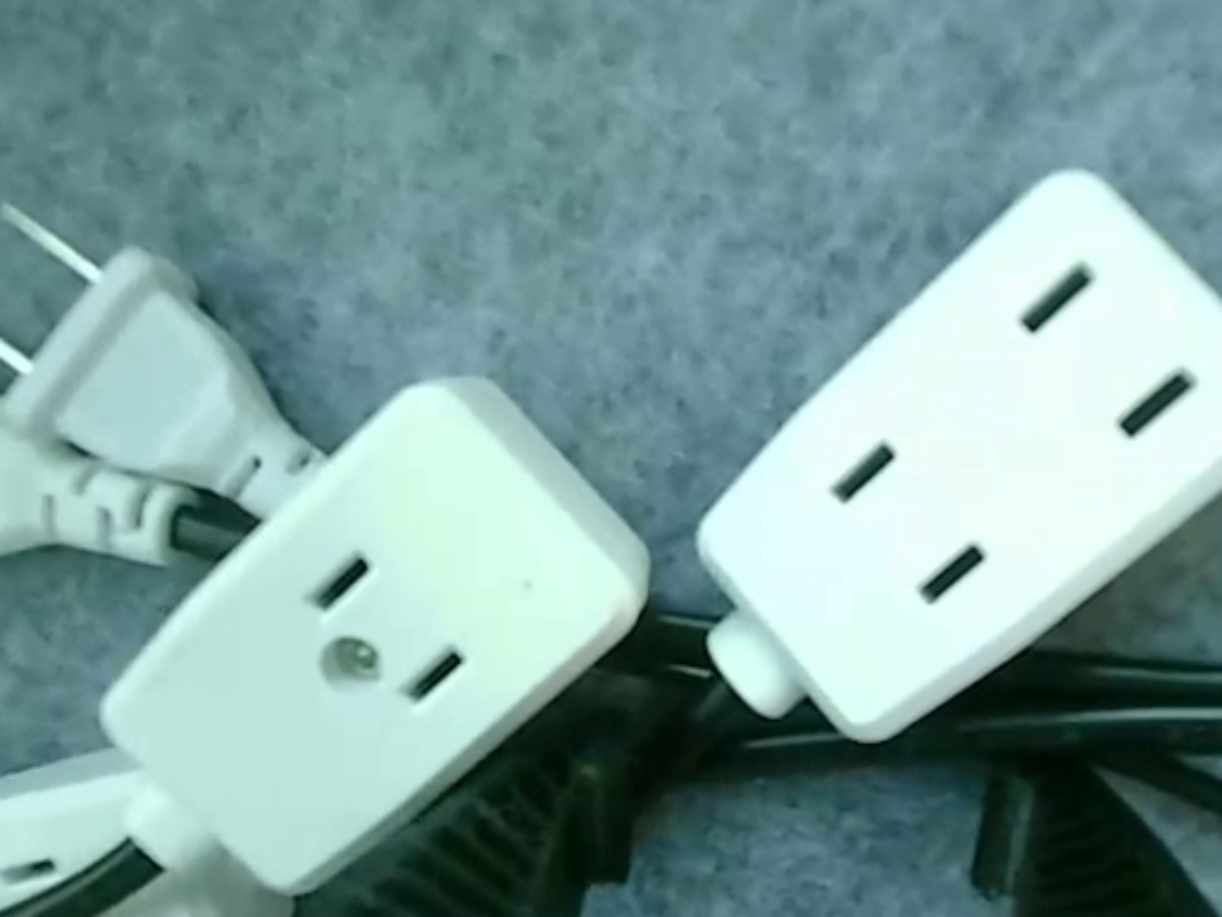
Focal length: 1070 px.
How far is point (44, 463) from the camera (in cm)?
16.4
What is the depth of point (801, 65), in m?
0.145
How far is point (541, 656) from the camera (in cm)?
12.2
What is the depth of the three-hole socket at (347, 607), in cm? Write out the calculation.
Physical span ≈ 3.7 cm
Edges: (265, 522), (487, 752)
Apparent span = √((487 - 265)² + (752 - 522)²) = 320 px
Distance from the camera = focal length × physical span / apparent span = 1070 × 3.7 / 320 = 12.4 cm
